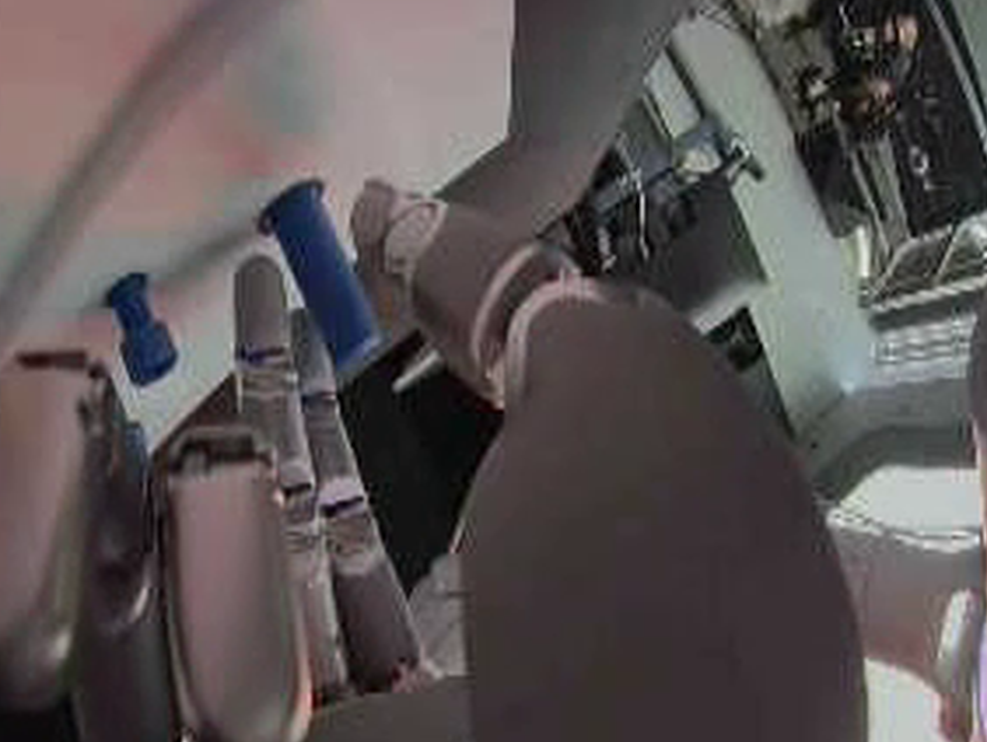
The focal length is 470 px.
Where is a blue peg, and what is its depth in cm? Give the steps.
Pixel: (323, 274)
Edge pixels: (283, 189), (370, 349)
Span in pixels = √((370 - 283)² + (349 - 189)²) = 182 px
Real span ≈ 4.6 cm
Distance = focal length · real span / span in pixels = 470 · 4.6 / 182 = 11.9 cm
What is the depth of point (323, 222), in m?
0.126
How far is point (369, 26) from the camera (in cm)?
9.8
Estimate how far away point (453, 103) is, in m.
0.160
